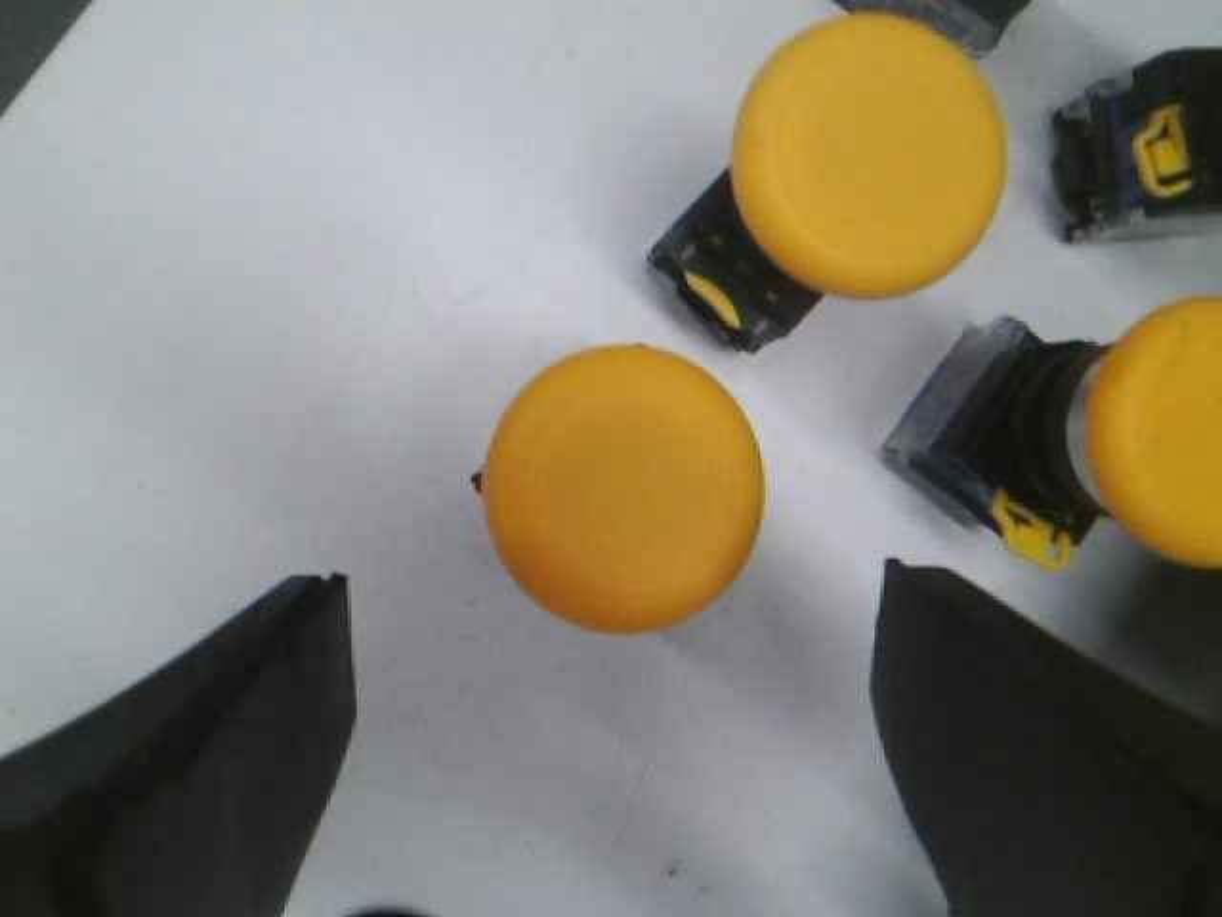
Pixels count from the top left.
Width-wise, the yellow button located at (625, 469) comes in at 38 millimeters.
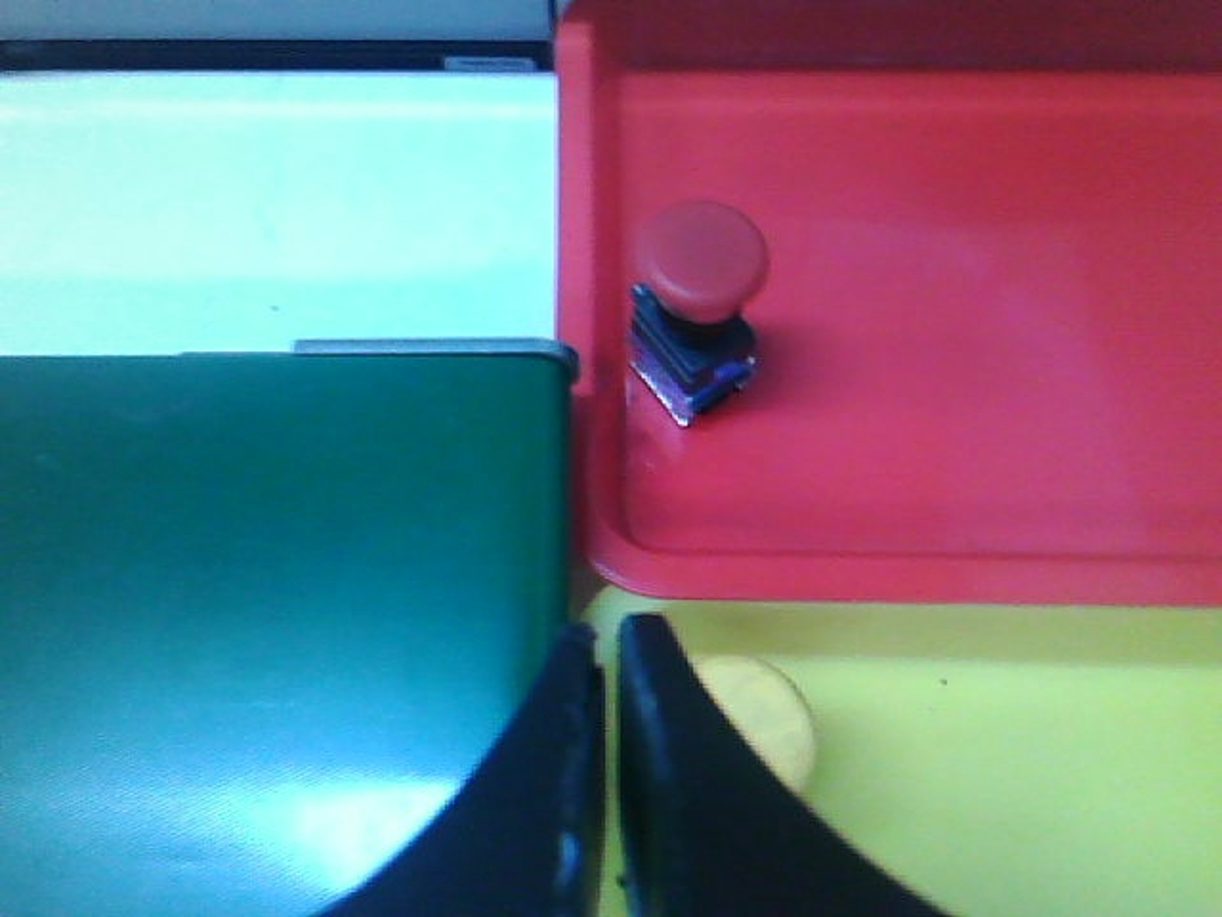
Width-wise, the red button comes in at 37 millimeters.
